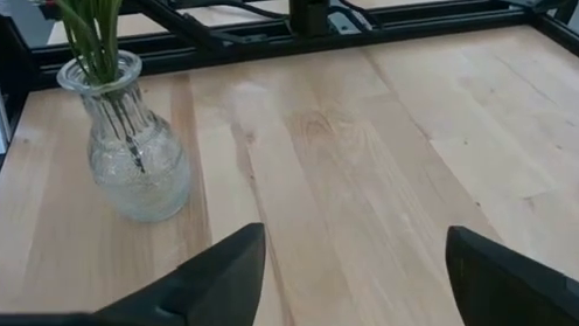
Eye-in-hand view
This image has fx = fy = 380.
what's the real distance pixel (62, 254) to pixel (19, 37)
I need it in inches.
Around 10.7 inches.
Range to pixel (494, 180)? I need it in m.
Somewhere near 0.350 meters.
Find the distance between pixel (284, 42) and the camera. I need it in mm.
509 millimeters, roughly.
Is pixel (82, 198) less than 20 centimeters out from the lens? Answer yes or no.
No
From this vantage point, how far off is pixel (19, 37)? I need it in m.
Close to 0.442 meters.
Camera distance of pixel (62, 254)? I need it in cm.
Around 31.3 centimeters.
